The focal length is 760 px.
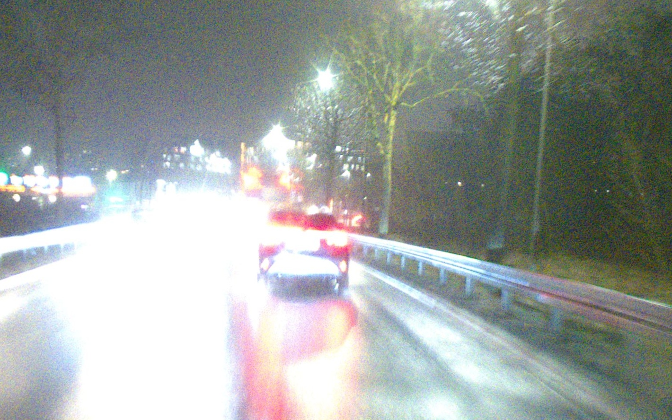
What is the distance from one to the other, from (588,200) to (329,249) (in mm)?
24019

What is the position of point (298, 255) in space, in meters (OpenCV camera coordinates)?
(-0.65, 0.75, 13.17)

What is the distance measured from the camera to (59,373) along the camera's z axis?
6.95 meters

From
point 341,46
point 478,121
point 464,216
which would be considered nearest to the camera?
point 341,46

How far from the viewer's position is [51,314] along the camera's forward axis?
427 inches

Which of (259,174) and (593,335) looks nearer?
(593,335)

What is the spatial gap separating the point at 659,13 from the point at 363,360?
776 cm

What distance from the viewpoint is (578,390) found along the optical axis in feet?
21.4

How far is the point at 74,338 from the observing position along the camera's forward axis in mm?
8842

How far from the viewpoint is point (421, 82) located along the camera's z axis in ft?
89.4

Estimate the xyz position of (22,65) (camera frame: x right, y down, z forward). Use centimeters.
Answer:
(-991, -437, 2407)

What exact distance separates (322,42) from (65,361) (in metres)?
20.2

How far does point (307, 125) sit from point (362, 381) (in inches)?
1211

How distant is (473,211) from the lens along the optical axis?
42845 mm

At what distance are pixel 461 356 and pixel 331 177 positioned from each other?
30.6 metres

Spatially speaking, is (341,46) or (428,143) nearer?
(341,46)

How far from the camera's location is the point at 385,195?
26.4m

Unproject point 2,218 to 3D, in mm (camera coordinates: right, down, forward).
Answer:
(-13321, 337, 30471)

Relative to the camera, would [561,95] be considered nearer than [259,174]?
Yes

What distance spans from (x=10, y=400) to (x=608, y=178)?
19890 millimetres

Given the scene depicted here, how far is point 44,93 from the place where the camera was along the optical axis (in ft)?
82.1

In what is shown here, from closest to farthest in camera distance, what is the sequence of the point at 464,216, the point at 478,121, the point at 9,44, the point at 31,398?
the point at 31,398
the point at 9,44
the point at 464,216
the point at 478,121

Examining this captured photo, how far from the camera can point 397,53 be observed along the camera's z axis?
26266 millimetres
